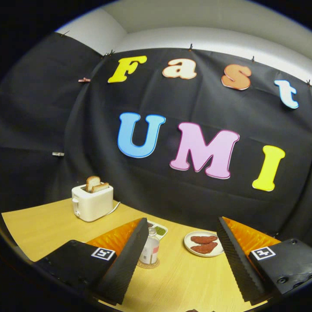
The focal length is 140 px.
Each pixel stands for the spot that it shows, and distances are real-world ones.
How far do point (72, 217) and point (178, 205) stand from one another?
612 mm

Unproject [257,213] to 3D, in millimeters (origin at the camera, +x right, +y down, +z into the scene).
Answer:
(580, 390, 612)

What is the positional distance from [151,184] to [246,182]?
550 mm

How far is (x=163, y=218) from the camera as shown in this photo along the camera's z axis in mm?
804

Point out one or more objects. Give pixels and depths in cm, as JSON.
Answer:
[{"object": "plate", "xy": [190, 244], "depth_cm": 49.2}, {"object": "toaster", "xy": [92, 203], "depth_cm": 57.5}, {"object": "coaster", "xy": [147, 265], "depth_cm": 33.7}]

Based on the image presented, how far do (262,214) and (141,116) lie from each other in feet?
3.379

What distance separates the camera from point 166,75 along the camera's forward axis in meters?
0.826

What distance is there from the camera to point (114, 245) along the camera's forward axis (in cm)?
8.3

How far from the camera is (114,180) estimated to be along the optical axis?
918 millimetres

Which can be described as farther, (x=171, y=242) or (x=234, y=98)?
(x=234, y=98)

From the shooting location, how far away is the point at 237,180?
0.667m

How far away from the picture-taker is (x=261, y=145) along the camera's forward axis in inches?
24.62

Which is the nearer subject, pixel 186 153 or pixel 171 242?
pixel 171 242

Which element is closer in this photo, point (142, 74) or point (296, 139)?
point (296, 139)

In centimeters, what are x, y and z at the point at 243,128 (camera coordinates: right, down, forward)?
(47.3, -18.3, 66.4)

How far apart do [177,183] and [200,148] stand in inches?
10.21

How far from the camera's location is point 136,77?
904mm

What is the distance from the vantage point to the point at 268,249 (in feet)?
0.150
